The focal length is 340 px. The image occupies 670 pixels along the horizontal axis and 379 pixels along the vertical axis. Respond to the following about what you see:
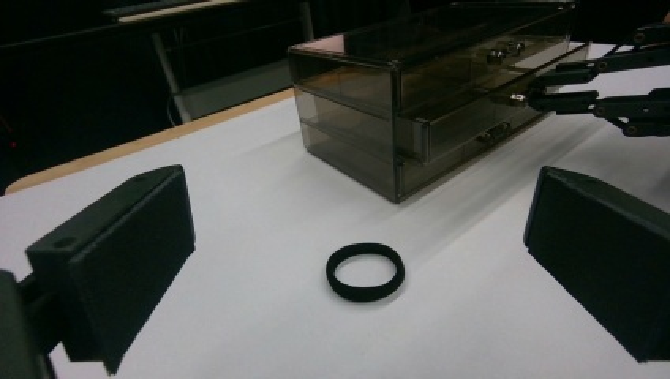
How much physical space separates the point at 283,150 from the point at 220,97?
1.521 m

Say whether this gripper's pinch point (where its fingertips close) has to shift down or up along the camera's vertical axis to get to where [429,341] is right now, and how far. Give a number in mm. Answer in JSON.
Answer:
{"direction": "down", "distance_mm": 80}

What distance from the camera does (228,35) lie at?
6.119ft

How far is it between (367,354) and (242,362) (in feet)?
0.206

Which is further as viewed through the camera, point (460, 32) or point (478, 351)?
point (460, 32)

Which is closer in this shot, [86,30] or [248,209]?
[248,209]

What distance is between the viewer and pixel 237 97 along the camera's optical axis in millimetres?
1772

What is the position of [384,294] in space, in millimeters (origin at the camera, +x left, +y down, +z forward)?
(-28, 58, 191)

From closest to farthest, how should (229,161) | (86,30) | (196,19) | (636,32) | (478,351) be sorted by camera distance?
1. (478,351)
2. (636,32)
3. (229,161)
4. (86,30)
5. (196,19)

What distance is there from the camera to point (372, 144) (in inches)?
10.07

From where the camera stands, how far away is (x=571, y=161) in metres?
0.283

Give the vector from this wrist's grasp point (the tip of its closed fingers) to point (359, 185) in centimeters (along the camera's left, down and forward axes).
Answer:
(-1.6, 0.1, 18.2)

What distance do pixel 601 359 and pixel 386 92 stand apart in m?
0.177

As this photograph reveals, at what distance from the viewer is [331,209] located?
0.877ft

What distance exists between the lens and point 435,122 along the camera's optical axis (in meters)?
0.225

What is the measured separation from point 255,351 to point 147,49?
185.0 centimetres

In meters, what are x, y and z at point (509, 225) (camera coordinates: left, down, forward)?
(-0.117, 0.024, 0.230)

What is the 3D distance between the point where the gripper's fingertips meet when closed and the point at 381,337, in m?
0.106

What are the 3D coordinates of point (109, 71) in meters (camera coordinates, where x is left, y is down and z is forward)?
(1.057, -0.554, 1.595)

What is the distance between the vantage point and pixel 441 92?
0.795 feet

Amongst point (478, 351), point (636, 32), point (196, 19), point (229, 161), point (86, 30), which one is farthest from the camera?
point (196, 19)

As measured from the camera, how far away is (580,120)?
1.112ft

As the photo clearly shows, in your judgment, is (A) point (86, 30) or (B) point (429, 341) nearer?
(B) point (429, 341)

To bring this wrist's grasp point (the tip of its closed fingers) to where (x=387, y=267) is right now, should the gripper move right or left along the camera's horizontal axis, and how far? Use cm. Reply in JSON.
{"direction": "right", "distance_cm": 2.8}

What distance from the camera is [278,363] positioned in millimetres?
169

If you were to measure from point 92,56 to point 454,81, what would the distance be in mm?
1848

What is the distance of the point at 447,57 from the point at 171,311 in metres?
0.240
